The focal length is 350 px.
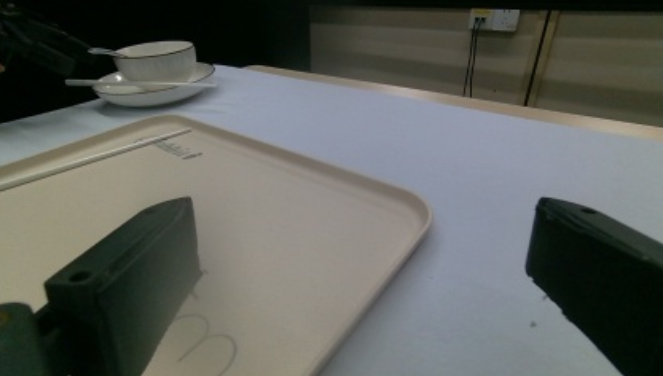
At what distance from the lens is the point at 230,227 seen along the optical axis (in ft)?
0.837

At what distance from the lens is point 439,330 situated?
17.9cm

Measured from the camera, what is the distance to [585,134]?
1.184 ft

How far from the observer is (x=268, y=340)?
17.7 cm

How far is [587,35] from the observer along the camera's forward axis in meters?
1.193

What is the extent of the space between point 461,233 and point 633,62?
137.2 cm

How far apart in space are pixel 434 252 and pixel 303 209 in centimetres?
10.1

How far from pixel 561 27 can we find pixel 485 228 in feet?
4.447

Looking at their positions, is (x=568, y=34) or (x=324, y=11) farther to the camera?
(x=324, y=11)

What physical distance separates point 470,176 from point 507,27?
1305 millimetres

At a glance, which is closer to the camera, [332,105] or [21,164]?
[21,164]

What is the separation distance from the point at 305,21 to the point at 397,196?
1496mm

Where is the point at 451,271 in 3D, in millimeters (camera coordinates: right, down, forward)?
(74, 51, 212)

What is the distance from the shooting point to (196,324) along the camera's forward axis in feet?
0.611

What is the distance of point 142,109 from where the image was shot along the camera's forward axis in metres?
0.493

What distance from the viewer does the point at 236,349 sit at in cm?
17.3

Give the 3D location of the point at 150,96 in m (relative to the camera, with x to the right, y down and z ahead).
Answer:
(-0.248, -0.126, 0.471)

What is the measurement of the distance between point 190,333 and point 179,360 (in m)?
0.015

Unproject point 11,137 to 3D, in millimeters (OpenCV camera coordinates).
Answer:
(-399, -63, 428)

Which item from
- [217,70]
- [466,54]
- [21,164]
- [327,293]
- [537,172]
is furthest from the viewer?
[466,54]

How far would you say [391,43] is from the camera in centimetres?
162.3

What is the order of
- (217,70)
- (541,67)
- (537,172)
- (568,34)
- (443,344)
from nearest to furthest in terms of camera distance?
(443,344)
(537,172)
(217,70)
(568,34)
(541,67)

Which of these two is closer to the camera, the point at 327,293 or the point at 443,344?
the point at 443,344
